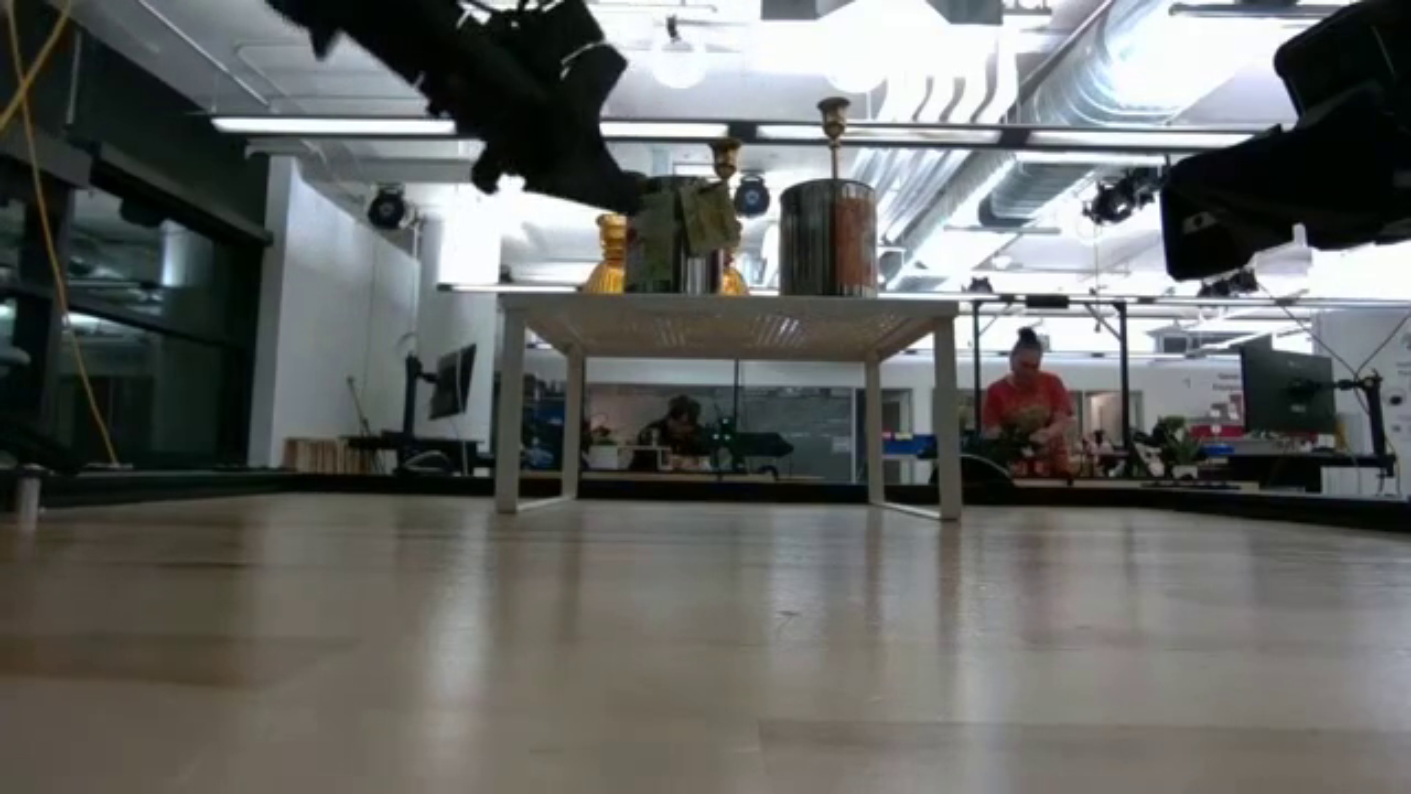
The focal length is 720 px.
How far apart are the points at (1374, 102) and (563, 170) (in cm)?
40.6
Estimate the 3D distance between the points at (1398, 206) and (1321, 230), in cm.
3.6
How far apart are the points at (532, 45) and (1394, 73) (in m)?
0.442
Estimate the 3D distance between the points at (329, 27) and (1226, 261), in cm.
51.3
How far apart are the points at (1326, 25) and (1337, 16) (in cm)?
1.0
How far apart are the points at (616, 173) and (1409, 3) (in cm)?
41.4
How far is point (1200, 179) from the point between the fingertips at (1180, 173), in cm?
0.9
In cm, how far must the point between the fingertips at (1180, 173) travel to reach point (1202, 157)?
1.0
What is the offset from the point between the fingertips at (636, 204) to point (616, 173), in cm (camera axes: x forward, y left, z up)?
-2.2, 1.1, 1.5
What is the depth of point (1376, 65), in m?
0.337
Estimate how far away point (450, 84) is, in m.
0.419
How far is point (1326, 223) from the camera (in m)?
0.332
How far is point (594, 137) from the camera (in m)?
0.473
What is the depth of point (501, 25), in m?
0.434
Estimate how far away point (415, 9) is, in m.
0.404
